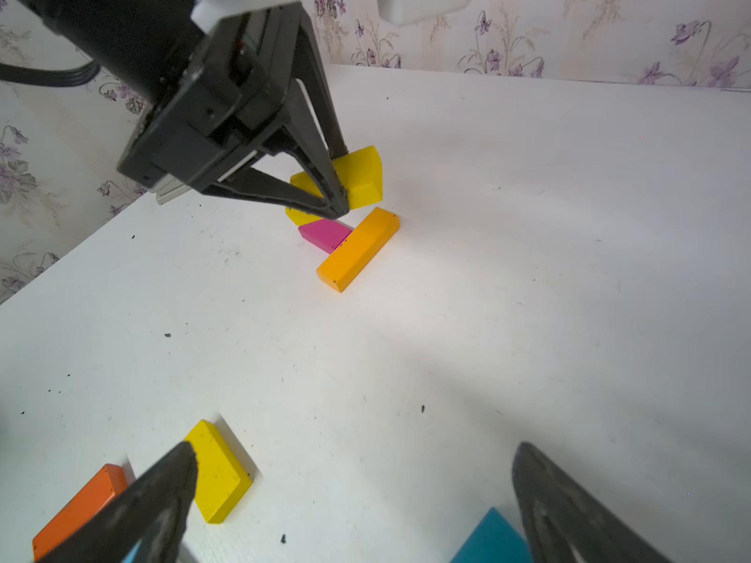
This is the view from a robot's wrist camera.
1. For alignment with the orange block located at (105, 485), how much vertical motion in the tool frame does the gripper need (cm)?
14.3 cm down
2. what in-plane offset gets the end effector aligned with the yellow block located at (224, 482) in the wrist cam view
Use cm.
8.3 cm left; 11.9 cm down
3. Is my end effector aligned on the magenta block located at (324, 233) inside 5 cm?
yes
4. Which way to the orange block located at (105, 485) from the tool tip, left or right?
left
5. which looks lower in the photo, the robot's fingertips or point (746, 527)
point (746, 527)
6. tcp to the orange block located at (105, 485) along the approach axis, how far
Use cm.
8.1 cm
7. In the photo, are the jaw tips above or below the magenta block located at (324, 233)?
below
